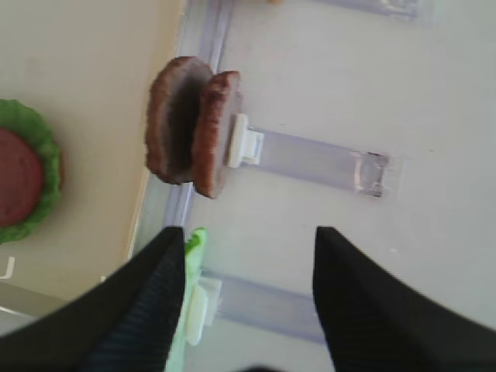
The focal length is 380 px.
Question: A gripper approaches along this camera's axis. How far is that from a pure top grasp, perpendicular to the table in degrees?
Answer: 5°

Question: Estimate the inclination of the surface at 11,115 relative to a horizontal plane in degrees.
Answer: 5°

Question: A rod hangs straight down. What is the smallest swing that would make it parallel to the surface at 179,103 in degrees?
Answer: 10°

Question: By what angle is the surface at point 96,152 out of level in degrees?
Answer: 1°

